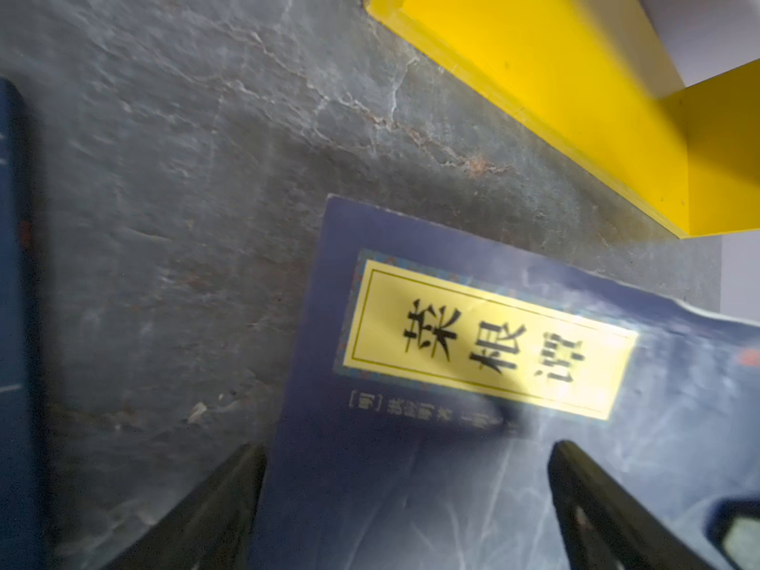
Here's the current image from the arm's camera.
1. How far should the jaws open to grab the yellow label @ <445, 333> (cm)?
~3cm
2. How far does the yellow label @ <445, 333> lie from the point of view of this shot (cm)?
~10cm
